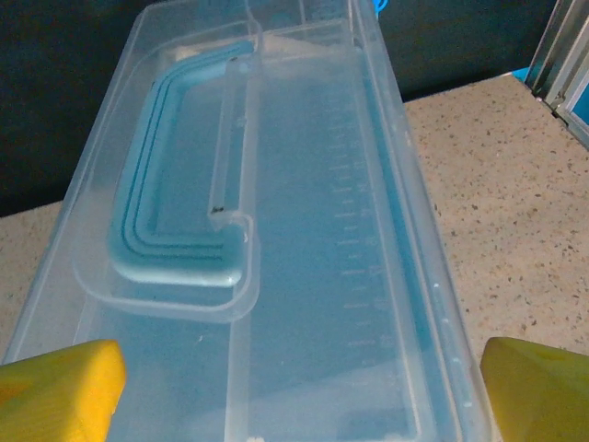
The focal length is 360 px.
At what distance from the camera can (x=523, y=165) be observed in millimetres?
267

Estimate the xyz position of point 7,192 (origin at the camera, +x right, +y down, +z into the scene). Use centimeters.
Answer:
(-25.6, -2.8, 31.7)

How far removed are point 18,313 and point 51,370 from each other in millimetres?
248

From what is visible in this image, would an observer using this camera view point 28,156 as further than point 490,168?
Yes

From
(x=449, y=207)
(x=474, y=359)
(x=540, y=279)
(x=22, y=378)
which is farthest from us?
(x=449, y=207)

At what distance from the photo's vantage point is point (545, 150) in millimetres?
272

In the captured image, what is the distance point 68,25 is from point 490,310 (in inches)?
12.51

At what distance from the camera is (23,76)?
9.66 inches

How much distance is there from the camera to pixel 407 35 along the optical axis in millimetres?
286

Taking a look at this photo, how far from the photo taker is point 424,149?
0.290 metres

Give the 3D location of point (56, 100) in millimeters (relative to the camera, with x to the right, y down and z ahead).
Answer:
(-177, -91, 263)

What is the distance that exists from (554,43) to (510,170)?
0.131 metres

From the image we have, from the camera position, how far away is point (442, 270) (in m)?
0.232

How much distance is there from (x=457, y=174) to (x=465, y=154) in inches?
0.87

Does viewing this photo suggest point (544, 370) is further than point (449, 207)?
No

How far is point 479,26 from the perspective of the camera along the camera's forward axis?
0.292 meters

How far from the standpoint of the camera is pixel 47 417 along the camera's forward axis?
6.7 cm

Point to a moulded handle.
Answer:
(179, 221)
